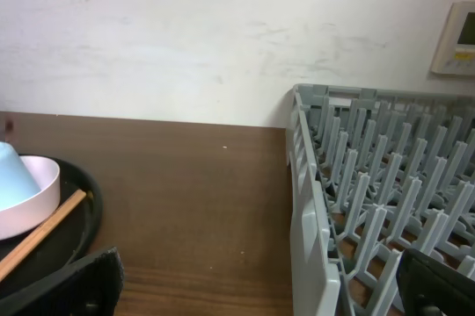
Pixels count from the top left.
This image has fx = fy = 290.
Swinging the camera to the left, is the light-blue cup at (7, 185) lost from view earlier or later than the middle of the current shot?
later

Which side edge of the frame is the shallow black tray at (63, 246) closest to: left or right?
left

